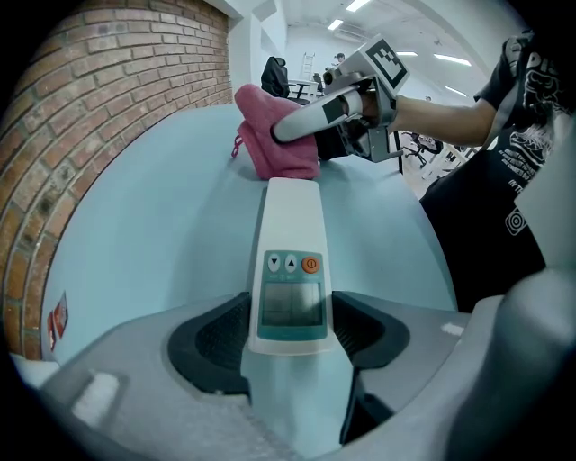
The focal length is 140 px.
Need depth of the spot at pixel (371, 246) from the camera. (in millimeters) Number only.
132
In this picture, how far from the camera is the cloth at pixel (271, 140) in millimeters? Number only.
130
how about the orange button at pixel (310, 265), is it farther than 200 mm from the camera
no
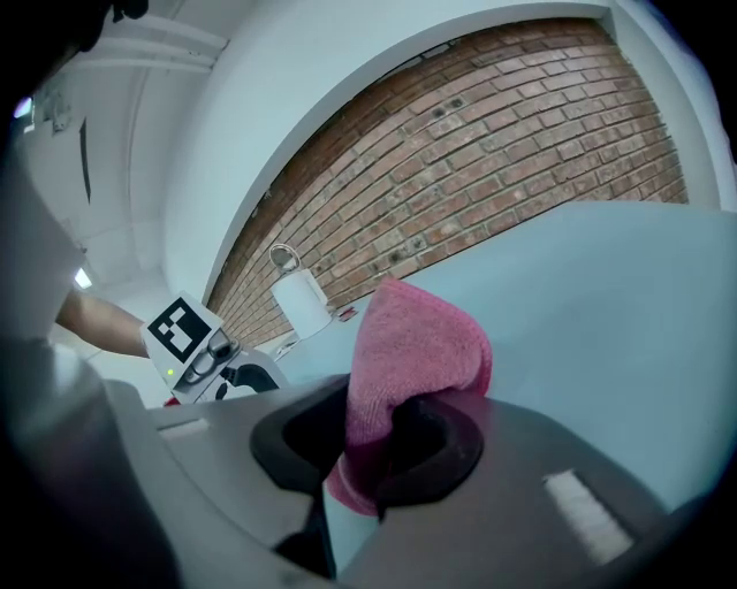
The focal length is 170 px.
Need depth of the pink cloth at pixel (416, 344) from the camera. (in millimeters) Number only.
87
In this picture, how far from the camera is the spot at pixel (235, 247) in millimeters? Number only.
986
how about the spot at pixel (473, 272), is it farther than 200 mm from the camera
yes
